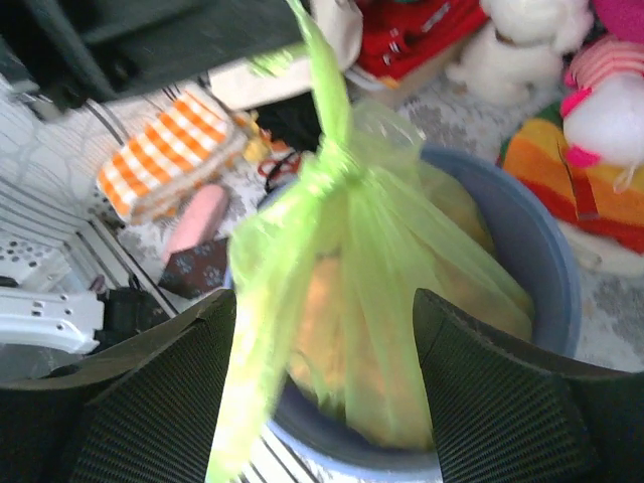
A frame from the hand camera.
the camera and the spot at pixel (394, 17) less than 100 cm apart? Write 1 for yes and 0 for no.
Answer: 1
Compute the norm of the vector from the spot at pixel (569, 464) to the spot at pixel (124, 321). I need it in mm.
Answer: 498
